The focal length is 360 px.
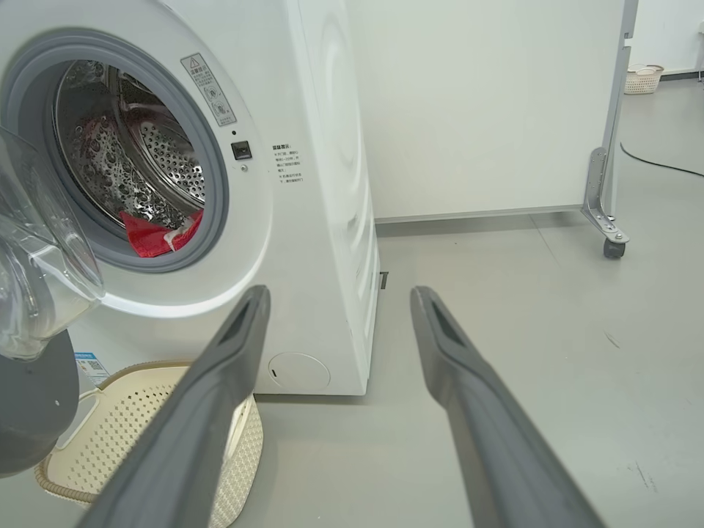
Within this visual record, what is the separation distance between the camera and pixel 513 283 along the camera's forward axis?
0.93 metres

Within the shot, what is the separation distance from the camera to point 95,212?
1.951ft

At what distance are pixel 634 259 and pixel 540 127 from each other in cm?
40.5

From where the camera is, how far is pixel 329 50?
0.54m

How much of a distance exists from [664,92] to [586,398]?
2594 millimetres

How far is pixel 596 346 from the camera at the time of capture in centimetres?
72.3

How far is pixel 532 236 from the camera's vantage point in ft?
3.67

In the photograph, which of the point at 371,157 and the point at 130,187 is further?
the point at 371,157

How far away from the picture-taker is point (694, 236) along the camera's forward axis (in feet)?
3.28

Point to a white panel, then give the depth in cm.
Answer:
(479, 111), 95.2 cm

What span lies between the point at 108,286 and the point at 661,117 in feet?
8.15

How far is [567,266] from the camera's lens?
3.157 ft

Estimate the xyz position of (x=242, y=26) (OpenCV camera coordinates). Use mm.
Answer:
(-110, -236, 368)

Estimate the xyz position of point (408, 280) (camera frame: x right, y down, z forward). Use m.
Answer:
(0.148, 0.043, 0.995)

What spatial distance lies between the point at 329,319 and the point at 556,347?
477mm

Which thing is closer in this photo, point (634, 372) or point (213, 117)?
point (213, 117)

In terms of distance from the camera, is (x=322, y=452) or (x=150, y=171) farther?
(x=150, y=171)

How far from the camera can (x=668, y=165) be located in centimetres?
142.7
